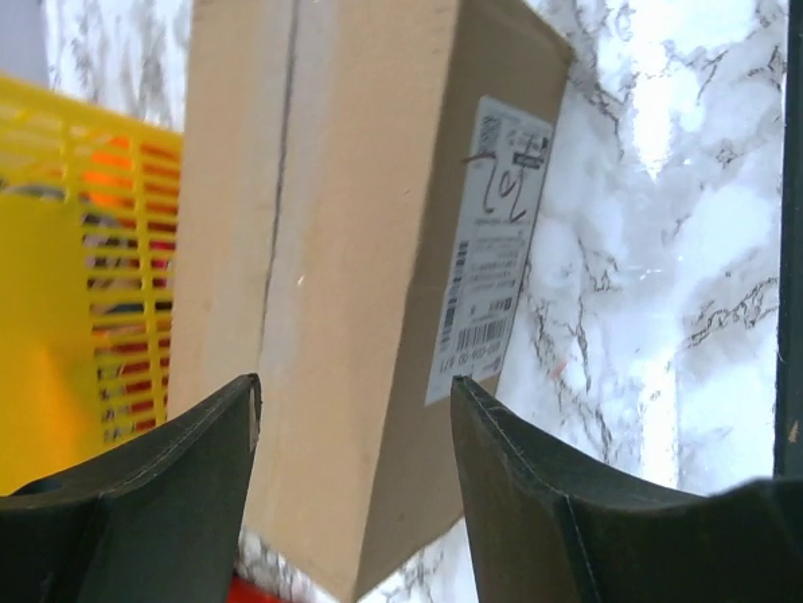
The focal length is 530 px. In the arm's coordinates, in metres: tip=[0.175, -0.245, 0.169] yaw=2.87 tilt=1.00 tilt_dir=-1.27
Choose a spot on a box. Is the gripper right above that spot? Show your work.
Box: at (424, 96)
Going straight down, the gripper lands at: (560, 336)
Gap right in the image ≈ -0.011 m
Gap up in the image ≈ 0.095 m
Image right, in the arm's axes = (cos(yaw), sin(yaw)) = (cos(2.87), sin(2.87)) = (-0.963, 0.268)
Image up, in the arm's axes = (-sin(yaw), cos(yaw)) = (-0.268, -0.963)
Move = gap right · image right + gap up · image up = -0.011 · (-0.963, 0.268) + 0.095 · (-0.268, -0.963) = (-0.015, -0.094) m
Goal = tip + move = (0.175, -0.245) + (-0.015, -0.094) = (0.160, -0.339) m
Distance to move = √((-0.015)² + (-0.094)²) = 0.095 m
Lined up (within 0.02 m)? 0.095 ≥ 0.02, so no
